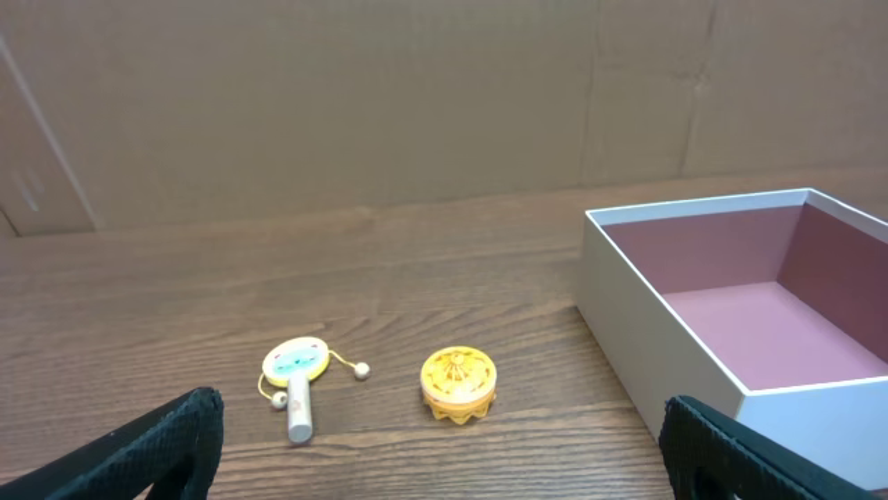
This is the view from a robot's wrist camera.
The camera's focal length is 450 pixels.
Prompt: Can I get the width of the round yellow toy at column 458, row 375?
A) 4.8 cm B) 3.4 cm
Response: A)

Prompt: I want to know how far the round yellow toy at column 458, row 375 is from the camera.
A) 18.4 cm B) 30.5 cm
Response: B)

